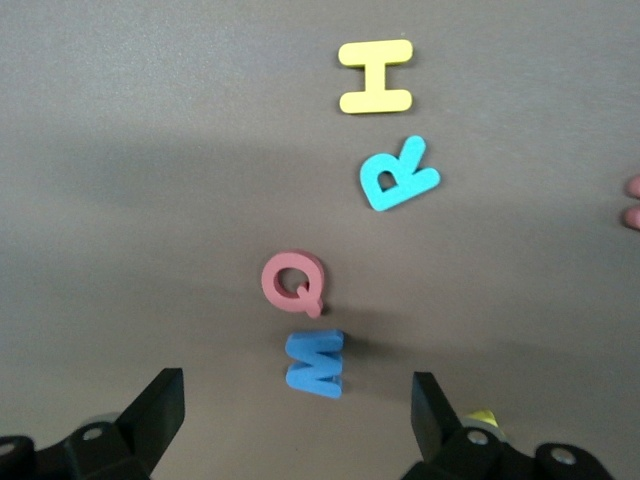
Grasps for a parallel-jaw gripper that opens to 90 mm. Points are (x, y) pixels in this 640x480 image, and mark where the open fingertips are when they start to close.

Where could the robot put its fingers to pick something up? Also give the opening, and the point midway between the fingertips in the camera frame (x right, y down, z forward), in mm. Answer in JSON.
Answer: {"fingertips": [[230, 270], [359, 284]], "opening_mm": 69, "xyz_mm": [-15, 17, 204]}

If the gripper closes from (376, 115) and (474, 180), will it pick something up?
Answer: No

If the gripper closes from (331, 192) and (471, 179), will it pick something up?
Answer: Yes

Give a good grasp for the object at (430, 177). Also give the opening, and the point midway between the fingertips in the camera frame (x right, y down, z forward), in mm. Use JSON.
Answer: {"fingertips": [[338, 151], [459, 199]], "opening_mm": 62, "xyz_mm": [36, -33, 184]}

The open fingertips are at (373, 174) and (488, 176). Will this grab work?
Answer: No

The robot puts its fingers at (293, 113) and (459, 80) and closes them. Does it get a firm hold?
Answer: Yes

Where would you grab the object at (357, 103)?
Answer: [[316, 81], [434, 76]]

